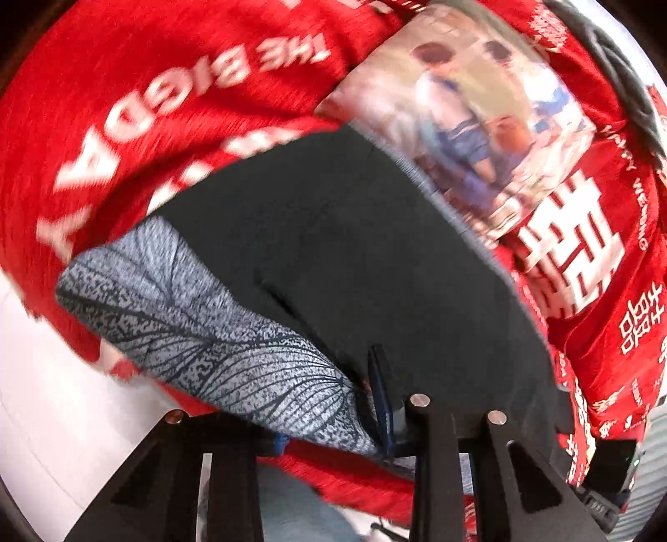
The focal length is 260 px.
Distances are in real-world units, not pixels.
the spot at pixel column 504, row 131 → the spot at pixel column 239, row 152 length: 0.34 m.
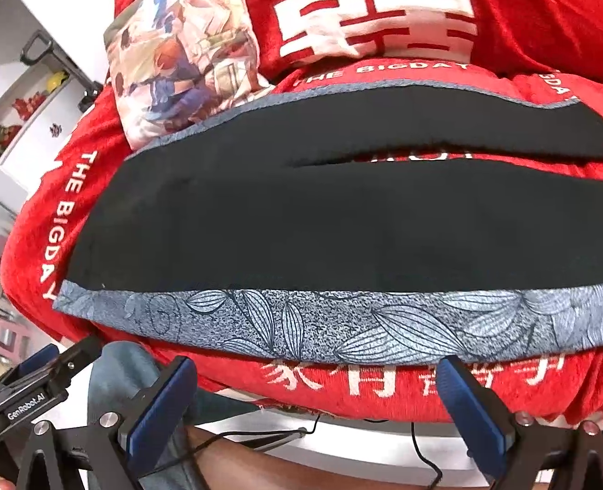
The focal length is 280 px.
the spot at pixel column 523, row 456 → the spot at pixel column 415, row 389 length: 0.16 m.
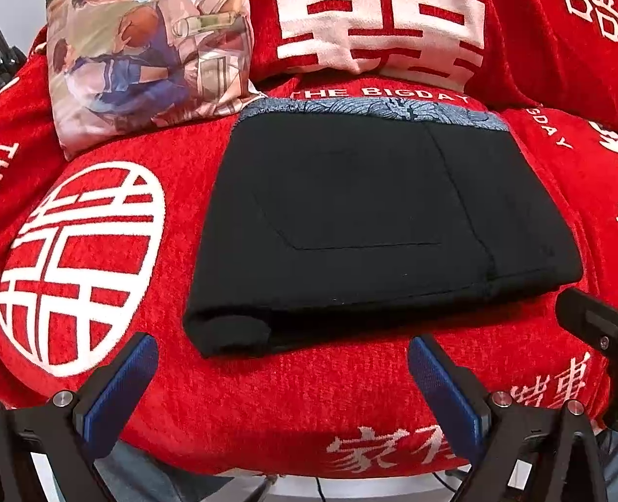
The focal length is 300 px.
the spot at pixel column 359, row 181 → the spot at pixel column 198, row 396 length: 0.20 m.
